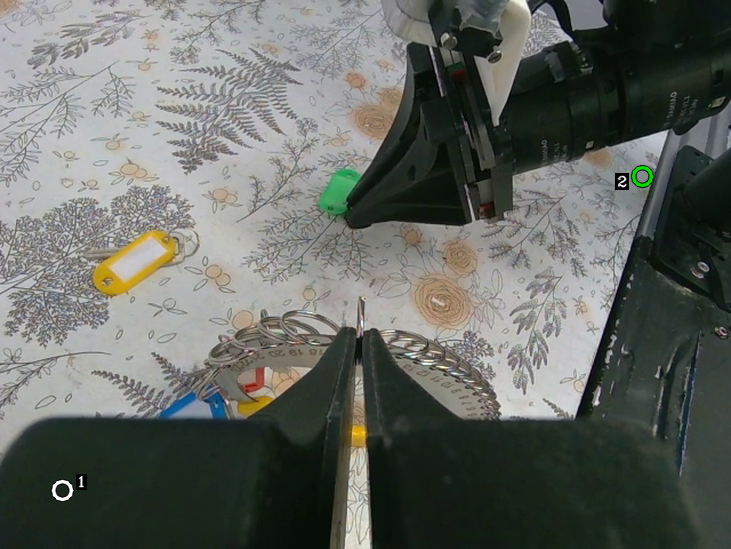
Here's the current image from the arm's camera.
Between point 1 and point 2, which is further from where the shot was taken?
I'd go with point 2.
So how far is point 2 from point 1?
The distance is about 508 mm.
